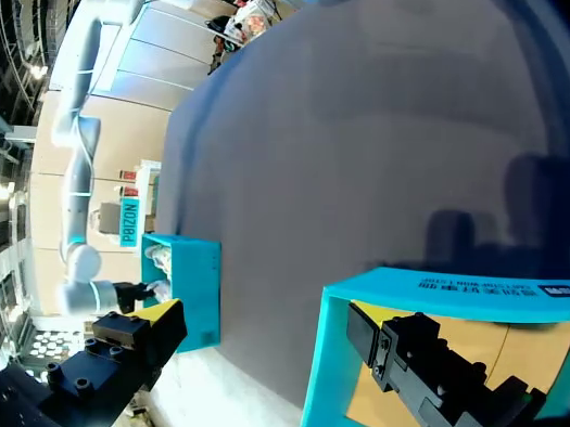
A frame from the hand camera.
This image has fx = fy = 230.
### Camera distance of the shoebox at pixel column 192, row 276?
0.517m, roughly.

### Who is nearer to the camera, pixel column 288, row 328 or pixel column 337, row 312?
Pixel column 337, row 312 is nearer.

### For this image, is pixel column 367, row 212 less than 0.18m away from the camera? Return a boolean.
False

